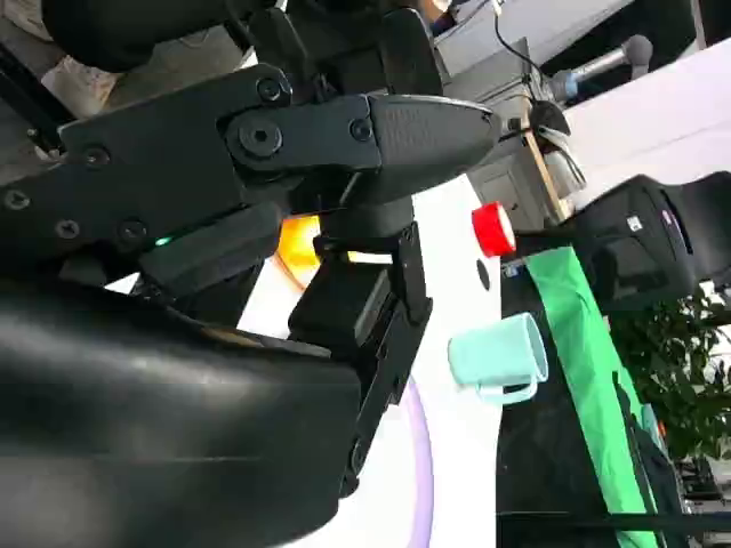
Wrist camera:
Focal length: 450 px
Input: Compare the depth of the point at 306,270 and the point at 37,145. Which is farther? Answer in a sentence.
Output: The point at 37,145 is the more distant one.
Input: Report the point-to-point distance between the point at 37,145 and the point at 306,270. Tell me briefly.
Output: 30.4 inches or so.
